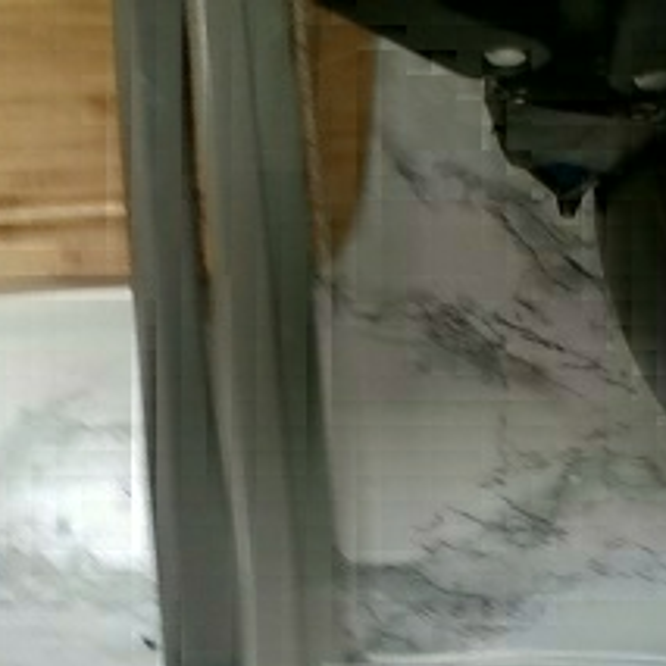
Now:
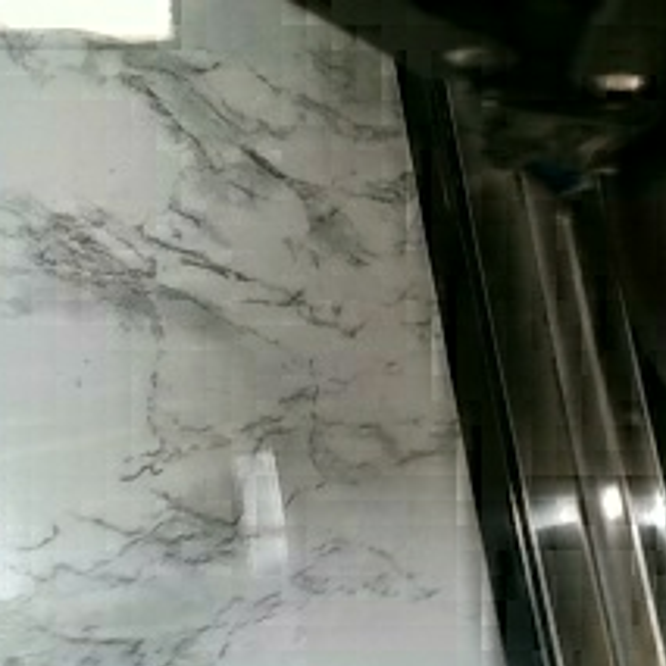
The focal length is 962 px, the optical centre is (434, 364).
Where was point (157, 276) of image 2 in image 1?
[505, 347]
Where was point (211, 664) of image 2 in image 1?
[535, 617]
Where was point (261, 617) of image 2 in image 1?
[567, 588]
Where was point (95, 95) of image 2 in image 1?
[468, 220]
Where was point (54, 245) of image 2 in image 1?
[442, 325]
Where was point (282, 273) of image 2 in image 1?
[587, 345]
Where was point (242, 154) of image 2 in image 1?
[562, 260]
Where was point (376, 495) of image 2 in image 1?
[646, 509]
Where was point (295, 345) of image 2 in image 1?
[594, 399]
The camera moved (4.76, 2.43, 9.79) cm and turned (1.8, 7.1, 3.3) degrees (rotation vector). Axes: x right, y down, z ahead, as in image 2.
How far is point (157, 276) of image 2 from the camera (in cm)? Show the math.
Same point in image 1: (505, 347)
Lens distortion: small
With the camera's turn undone = (505, 347) rotated by (-1.8, -7.1, -3.3) degrees = (385, 377)
Parallax in x = 385 - 157 = 228 px
Pixels from centre = 385 - 434 = -49 px
Depth = (focal length * move right - pixels from centre * move ahead) / parallax = (962 * 4.76 - (-49) * 9.79) / 228 = (4579.12 - (-479.71)) / 228 = 5058.83 / 228 = 22.2 cm
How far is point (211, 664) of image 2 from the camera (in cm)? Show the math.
Same point in image 1: (535, 617)
Lens distortion: small
With the camera's turn undone = (535, 617) rotated by (-1.8, -7.1, -3.3) degrees = (431, 645)
Parallax in x = 431 - 211 = 220 px
Pixels from centre = 431 - 434 = -3 px
Depth = (focal length * move right - pixels from centre * move ahead) / parallax = (962 * 4.76 - (-3) * 9.79) / 220 = (4579.12 - (-29.37)) / 220 = 4608.49 / 220 = 20.9 cm
